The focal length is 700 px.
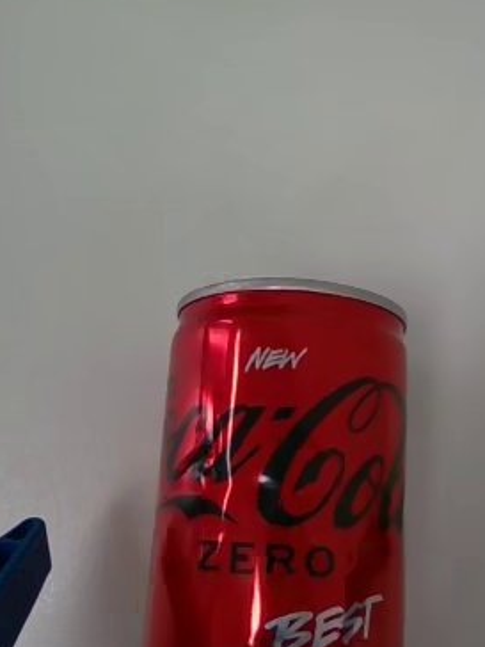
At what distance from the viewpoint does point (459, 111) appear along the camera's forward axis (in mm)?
204

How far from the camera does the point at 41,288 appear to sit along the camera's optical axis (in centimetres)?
18.5

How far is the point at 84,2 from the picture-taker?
0.21 metres

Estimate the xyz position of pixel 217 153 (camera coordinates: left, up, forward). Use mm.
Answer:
(7, 47, 197)

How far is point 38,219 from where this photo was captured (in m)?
0.19

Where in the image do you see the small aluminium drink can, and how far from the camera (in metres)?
(278,589), 0.120 metres

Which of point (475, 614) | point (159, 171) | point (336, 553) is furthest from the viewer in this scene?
point (159, 171)

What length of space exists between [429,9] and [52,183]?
0.13 meters

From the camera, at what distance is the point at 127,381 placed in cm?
17.9

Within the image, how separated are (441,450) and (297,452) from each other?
2.54 inches

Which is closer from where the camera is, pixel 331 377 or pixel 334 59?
pixel 331 377

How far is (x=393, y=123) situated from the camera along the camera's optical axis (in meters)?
0.20

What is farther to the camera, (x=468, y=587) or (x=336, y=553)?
(x=468, y=587)

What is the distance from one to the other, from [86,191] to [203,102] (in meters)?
0.04

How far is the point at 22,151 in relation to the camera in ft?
0.64

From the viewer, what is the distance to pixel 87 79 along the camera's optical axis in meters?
0.20

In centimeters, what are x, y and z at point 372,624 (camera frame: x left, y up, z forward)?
(-2.3, -5.4, 12.3)
